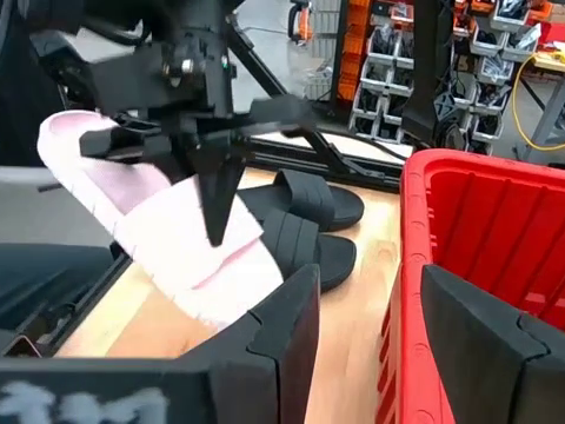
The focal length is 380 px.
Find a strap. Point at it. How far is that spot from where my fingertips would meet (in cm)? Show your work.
Where the fingertips would meet: pixel (369, 279), depth ≈ 10.9 cm
Strap: pixel (311, 206), depth ≈ 51.7 cm
Ahead = object depth − fingertip depth = 51.7 − 10.9 = 40.8 cm
Right of the fingertips ≈ -3.9 cm
Down from the fingertips ≈ -2.9 cm
Straight-line distance = √(ahead² + right² + down²) = √(40.8² + (-3.9)² + (-2.9)²) = 41.1 cm
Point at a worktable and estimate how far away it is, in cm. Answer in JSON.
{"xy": [135, 325], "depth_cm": 39.5}
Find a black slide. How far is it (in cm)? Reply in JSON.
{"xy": [298, 246], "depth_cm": 44.9}
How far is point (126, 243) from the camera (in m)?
0.285
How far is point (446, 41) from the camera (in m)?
0.500
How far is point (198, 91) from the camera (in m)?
0.254
